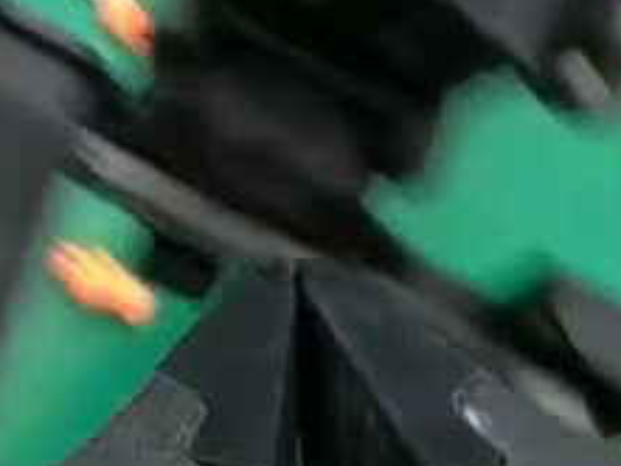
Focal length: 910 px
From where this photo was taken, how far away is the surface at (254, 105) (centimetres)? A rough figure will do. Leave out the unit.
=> 16
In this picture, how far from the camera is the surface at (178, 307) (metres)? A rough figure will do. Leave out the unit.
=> 0.34
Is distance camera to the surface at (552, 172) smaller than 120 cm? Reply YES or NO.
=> YES
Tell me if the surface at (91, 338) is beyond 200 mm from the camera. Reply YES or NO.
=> YES
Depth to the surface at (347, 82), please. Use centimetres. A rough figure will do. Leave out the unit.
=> 16
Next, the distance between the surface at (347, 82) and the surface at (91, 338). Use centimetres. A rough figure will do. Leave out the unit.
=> 19
